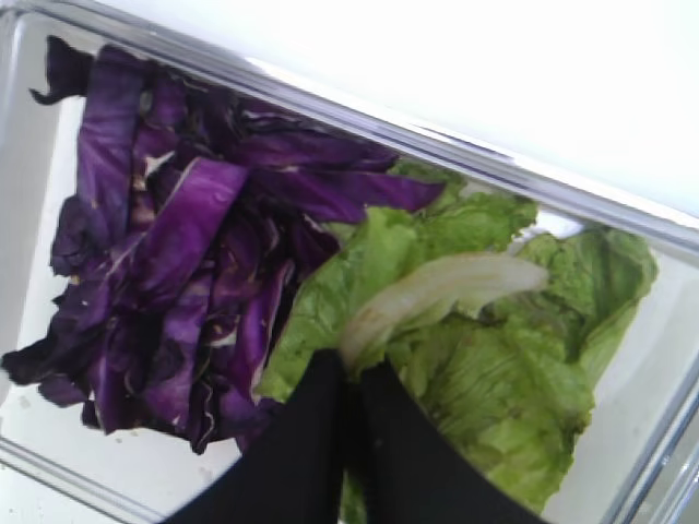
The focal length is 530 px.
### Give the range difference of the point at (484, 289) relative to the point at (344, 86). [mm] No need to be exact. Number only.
-48

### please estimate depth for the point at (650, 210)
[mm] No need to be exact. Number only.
146

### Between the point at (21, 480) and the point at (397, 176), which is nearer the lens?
point at (397, 176)

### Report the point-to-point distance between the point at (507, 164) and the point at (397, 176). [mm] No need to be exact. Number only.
32

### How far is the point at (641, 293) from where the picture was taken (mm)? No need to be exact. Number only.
143

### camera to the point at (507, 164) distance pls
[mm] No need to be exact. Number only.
150

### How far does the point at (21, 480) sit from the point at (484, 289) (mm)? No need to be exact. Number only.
227

